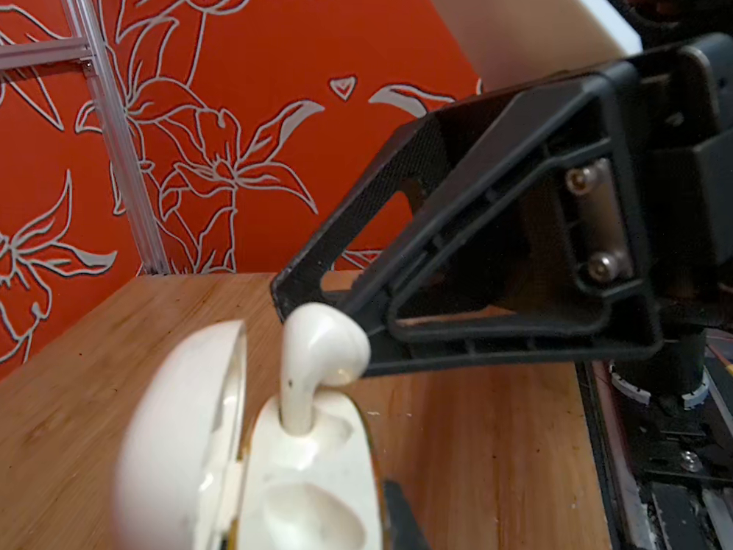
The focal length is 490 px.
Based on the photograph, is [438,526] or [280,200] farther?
[280,200]

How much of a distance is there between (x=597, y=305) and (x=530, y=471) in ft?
0.98

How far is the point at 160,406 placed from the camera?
70 millimetres

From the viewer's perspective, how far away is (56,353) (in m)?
0.67

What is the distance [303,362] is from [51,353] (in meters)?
0.74

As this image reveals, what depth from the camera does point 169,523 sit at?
2.45 inches

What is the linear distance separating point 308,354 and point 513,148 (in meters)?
0.08

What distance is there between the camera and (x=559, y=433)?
0.44 m

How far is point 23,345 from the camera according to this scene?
687 millimetres

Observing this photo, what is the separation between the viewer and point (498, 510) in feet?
1.26

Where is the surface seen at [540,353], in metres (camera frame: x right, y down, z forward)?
(0.046, 0.019, 0.145)

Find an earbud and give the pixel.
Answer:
[320,356]

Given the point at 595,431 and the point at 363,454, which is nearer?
the point at 363,454

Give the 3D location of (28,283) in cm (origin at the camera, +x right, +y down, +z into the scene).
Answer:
(-51.5, 1.2, 69.5)

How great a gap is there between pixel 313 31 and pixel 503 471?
59.7 centimetres

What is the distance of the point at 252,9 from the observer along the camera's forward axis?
28.23 inches

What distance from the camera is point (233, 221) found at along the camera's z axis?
890mm

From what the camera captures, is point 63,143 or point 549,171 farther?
point 63,143
